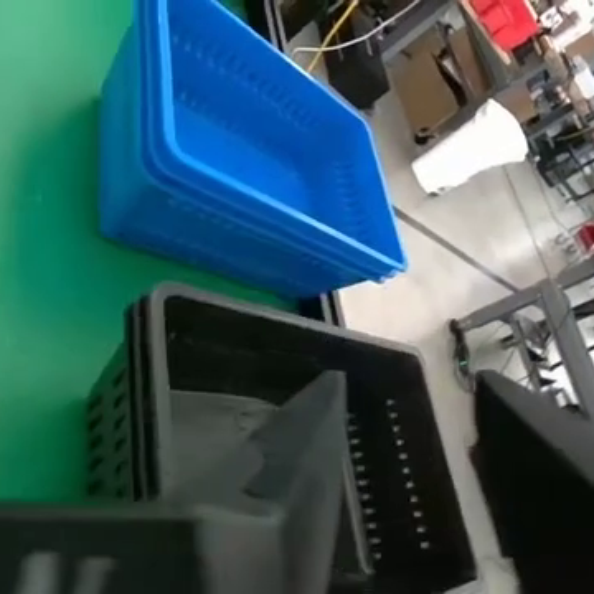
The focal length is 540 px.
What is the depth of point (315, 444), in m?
0.073
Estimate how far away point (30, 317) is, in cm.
19.0
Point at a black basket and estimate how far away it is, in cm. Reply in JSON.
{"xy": [216, 345], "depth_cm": 20.7}
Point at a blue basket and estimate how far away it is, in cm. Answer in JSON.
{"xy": [220, 203], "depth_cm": 20.6}
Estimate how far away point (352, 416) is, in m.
0.274
